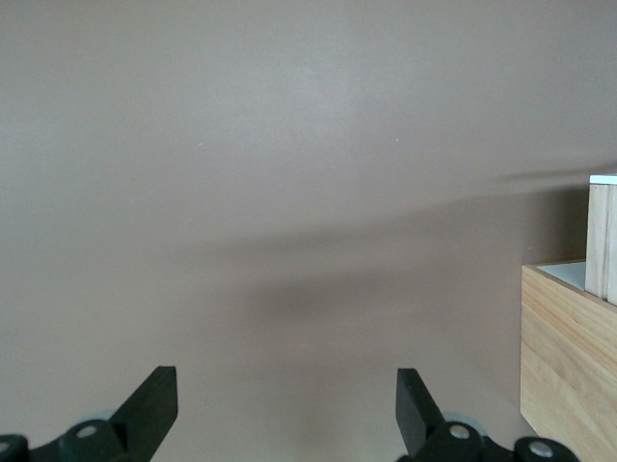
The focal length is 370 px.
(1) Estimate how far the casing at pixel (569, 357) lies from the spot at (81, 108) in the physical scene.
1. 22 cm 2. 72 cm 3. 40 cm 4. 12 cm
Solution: 2
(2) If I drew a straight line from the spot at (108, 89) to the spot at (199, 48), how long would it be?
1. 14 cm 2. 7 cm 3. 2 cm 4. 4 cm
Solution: 1
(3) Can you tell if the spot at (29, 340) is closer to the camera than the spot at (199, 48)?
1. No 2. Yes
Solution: 1
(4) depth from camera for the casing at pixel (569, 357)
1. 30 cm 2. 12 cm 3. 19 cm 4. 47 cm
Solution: 4
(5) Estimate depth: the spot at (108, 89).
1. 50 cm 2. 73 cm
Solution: 1
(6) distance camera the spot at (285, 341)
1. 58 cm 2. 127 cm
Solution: 1
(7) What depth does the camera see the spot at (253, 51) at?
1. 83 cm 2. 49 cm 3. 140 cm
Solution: 2
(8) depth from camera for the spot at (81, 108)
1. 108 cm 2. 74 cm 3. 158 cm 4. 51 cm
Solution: 4
